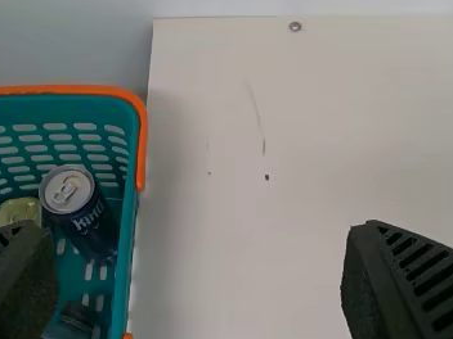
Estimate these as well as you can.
Suppose the orange handle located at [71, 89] moved straight down the image without any sideways drift. Would it end up in the left half of the frame?
Yes

Suppose the orange handle gets flicked horizontally so it crosses the whole picture before leaving. Does it go right or left?
Right

